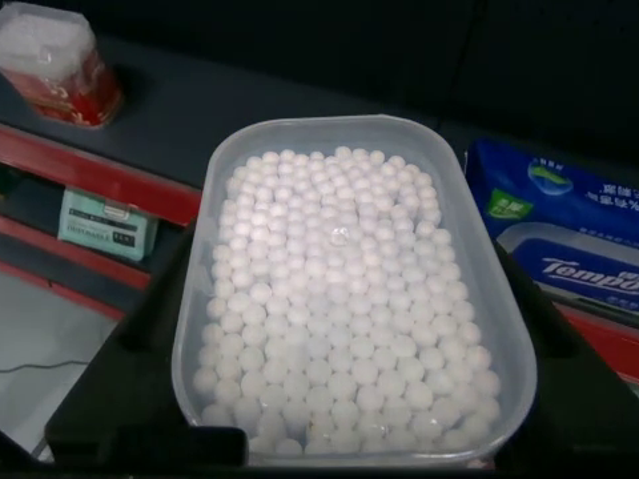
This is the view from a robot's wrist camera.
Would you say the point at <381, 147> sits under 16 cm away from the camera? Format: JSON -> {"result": true}
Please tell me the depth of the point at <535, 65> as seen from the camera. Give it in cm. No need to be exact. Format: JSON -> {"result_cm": 42}
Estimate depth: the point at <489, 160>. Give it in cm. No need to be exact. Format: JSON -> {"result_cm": 23}
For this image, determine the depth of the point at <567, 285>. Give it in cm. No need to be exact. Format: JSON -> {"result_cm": 28}
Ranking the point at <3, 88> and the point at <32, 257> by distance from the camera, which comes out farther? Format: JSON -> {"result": "point at <32, 257>"}
